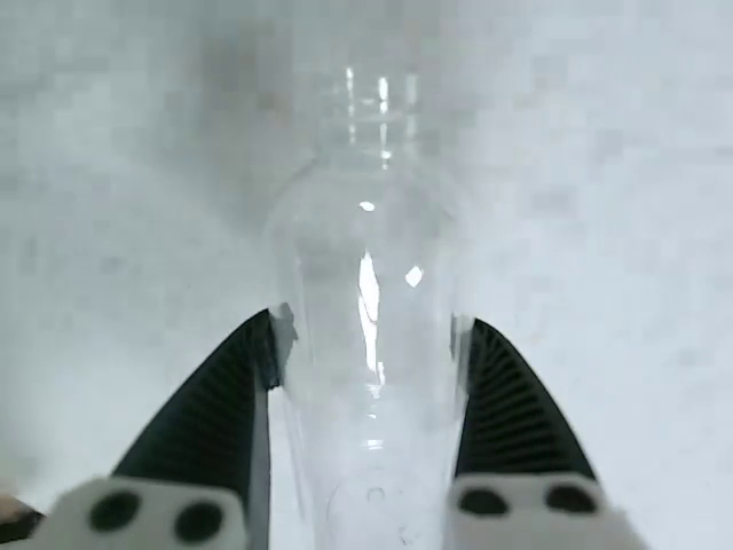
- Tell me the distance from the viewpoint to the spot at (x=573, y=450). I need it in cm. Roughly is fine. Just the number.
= 9
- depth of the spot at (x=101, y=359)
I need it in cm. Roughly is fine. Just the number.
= 19
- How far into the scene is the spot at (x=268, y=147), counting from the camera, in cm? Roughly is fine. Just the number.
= 16
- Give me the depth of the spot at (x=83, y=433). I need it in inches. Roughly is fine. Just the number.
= 8
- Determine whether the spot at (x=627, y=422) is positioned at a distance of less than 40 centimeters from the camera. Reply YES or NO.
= YES.
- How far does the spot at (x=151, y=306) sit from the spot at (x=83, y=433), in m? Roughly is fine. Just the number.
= 0.07
